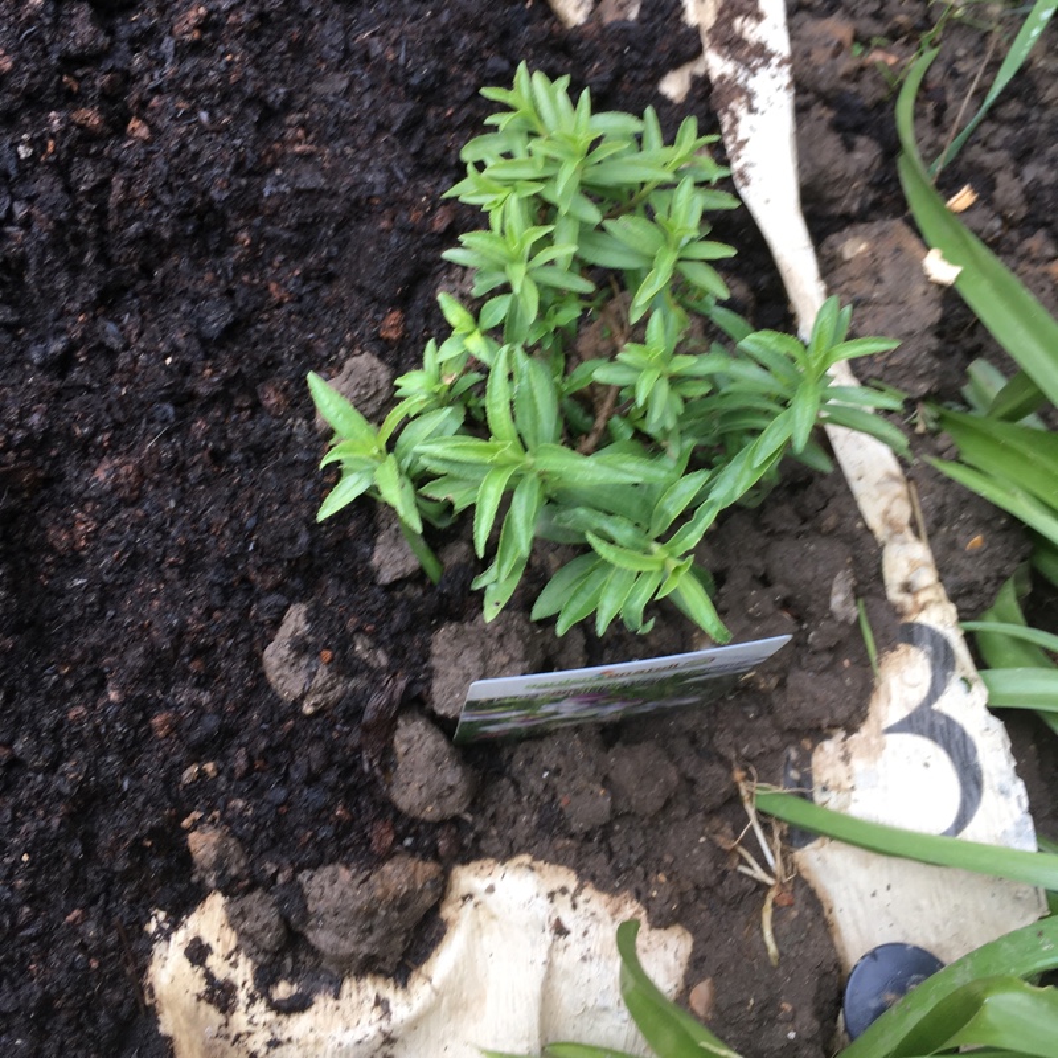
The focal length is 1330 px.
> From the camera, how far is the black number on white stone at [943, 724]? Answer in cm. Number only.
41.3
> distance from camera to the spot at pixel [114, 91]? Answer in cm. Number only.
42.2
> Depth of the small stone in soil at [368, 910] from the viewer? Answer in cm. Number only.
37.9
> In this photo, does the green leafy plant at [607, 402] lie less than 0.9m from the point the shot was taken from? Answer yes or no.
Yes.
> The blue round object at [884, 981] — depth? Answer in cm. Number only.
39.3
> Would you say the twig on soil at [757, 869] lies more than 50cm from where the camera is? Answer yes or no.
No.
